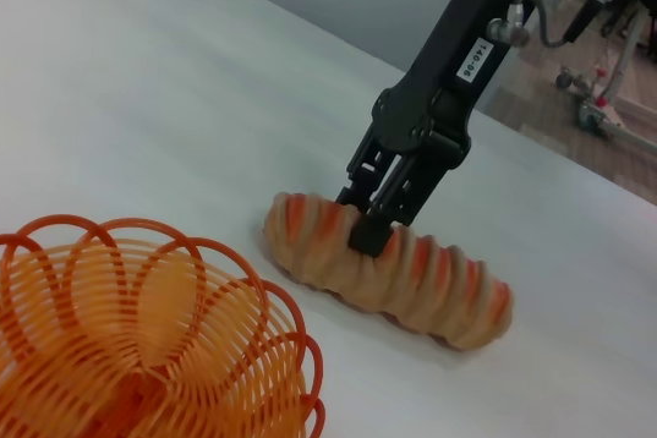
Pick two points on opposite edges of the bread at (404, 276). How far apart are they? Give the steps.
Actual size ~ 13.5 cm
Opposite edges: (265, 219), (511, 320)
Apparent size = sqrt((511 - 265)**2 + (320 - 219)**2) = 266 px
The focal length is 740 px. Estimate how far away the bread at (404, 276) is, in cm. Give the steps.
Depth = focal length * actual size / apparent size = 740 * 13.5 / 266 = 37.6 cm
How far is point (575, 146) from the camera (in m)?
3.33
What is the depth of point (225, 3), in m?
0.74
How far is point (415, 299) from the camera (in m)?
0.38
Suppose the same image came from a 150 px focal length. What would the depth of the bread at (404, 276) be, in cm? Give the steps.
Depth = focal length * actual size / apparent size = 150 * 13.5 / 266 = 7.6 cm
